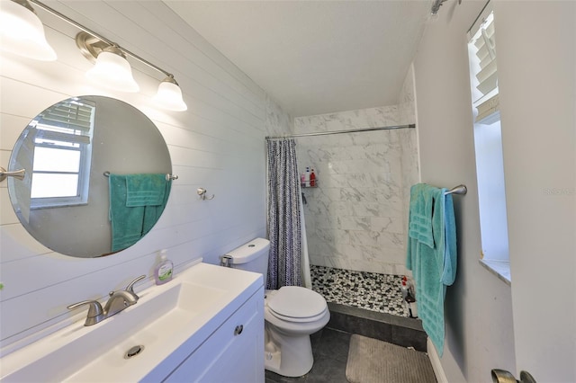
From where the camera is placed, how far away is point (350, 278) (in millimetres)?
2566

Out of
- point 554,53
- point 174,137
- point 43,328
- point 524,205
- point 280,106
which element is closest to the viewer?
point 554,53

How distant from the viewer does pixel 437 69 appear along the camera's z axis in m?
1.11

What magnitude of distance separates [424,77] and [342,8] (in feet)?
2.24

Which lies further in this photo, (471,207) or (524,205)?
(471,207)

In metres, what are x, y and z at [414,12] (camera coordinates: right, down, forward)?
(0.75, -1.07, 1.20)

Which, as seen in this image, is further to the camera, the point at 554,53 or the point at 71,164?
the point at 71,164

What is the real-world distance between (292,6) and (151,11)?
0.76 meters

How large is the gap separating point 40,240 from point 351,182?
2.67 metres

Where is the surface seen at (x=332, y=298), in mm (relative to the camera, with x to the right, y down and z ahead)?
(461, 1114, 2080)

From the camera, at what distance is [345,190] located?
2.75 m

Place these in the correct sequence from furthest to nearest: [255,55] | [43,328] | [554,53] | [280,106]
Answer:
[280,106] → [255,55] → [43,328] → [554,53]

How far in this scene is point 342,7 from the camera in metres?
1.16

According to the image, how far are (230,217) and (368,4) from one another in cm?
163

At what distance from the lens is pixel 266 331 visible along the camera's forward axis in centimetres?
163

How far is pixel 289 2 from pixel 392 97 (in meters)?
1.70

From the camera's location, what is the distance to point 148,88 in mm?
1042

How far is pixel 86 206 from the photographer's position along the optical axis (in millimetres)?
817

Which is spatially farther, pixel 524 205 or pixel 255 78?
pixel 255 78

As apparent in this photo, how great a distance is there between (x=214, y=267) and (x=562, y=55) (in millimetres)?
1436

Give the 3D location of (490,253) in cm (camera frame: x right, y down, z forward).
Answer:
(77, 24, 77)

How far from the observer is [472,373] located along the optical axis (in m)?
0.91

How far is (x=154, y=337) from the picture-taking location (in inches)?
33.8
